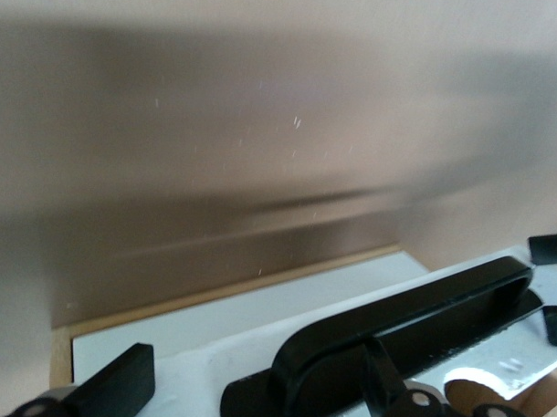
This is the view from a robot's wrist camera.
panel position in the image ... x=191, y=366
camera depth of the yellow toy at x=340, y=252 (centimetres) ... Not in this picture
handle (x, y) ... x=405, y=307
